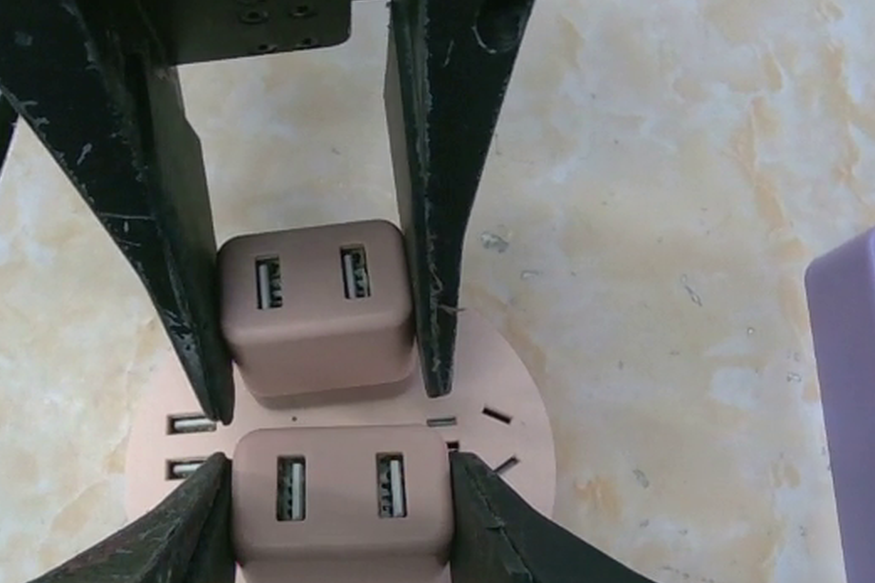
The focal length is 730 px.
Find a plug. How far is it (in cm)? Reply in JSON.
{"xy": [319, 336], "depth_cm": 14.6}
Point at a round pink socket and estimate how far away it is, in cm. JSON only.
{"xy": [492, 420], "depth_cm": 19.0}
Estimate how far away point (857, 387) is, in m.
0.206
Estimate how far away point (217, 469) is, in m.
0.130
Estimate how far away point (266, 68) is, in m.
0.248
